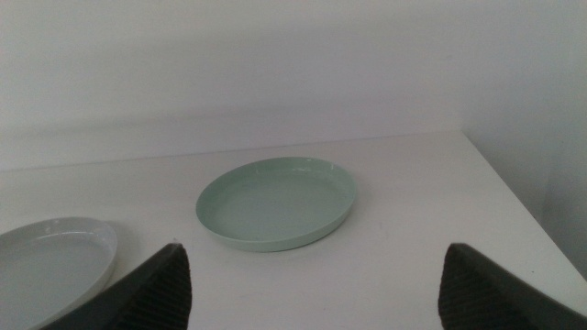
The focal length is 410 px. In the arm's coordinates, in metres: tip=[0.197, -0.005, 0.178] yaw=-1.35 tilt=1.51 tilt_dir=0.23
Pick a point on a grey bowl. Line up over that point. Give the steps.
Grey bowl: pixel (50, 261)
Going straight down, the gripper lands: below the picture
Gap right in the picture ~ -0.279 m
Gap up in the picture ~ 0.259 m
Picture right, in the arm's axes = (cos(yaw), sin(yaw)) = (cos(-1.35), sin(-1.35)) = (0.219, -0.976)
Picture up, in the arm's axes = (-sin(yaw), cos(yaw)) = (0.976, 0.219)
Move = gap right * picture right + gap up * picture up = -0.279 * (0.219, -0.976) + 0.259 * (0.976, 0.219) = (0.192, 0.329) m
Target = tip + move = (0.197, -0.005) + (0.192, 0.329) = (0.389, 0.324) m
Length of the move = sqrt(0.192**2 + 0.329**2) = 0.381 m
Lined up before moving (within 0.02 m)? 0.381 >= 0.02, so no
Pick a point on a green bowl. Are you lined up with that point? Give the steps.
Green bowl: pixel (277, 202)
Going straight down, the gripper lands: below the picture
Gap right in the picture ~ -0.042 m
Gap up in the picture ~ 0.336 m
Picture right, in the arm's axes = (cos(yaw), sin(yaw)) = (cos(-1.35), sin(-1.35)) = (0.219, -0.976)
Picture up, in the arm's axes = (-sin(yaw), cos(yaw)) = (0.976, 0.219)
Move = gap right * picture right + gap up * picture up = -0.042 * (0.219, -0.976) + 0.336 * (0.976, 0.219) = (0.319, 0.115) m
Target = tip + move = (0.197, -0.005) + (0.319, 0.115) = (0.516, 0.110) m
Length of the move = sqrt(0.319**2 + 0.115**2) = 0.339 m
Lined up (within 0.02 m)? 0.339 >= 0.02, so no
